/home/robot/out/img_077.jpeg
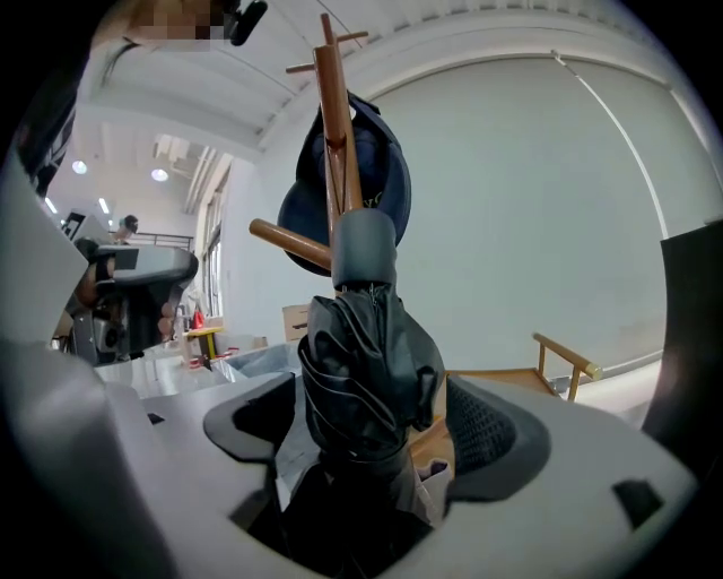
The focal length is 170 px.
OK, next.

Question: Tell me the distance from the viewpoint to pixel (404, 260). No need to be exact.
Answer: 0.97m

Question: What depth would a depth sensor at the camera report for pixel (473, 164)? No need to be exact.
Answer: 0.73m

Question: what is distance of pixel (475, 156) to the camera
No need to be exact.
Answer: 0.72m

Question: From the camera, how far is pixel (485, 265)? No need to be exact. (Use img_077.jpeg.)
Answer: 0.75m

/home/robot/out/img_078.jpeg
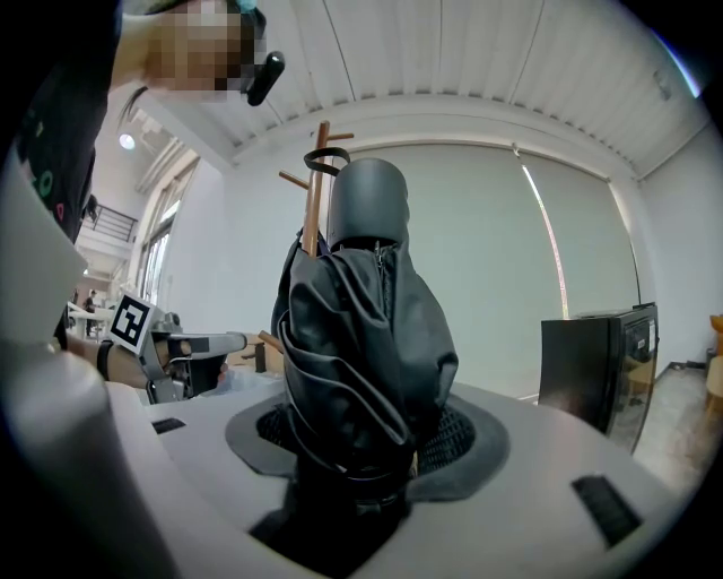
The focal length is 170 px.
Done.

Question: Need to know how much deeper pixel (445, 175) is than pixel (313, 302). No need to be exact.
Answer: 1.16m

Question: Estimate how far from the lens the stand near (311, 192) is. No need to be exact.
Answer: 0.38m

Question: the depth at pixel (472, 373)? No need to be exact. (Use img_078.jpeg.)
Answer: 0.97m

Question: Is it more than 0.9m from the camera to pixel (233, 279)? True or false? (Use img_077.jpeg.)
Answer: true

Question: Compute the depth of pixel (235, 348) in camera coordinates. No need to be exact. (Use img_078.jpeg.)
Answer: 0.21m

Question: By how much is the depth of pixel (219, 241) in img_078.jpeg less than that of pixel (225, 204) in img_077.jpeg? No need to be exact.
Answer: 0.96m

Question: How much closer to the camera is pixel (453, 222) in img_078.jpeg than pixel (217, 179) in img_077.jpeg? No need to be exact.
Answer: 2.06m

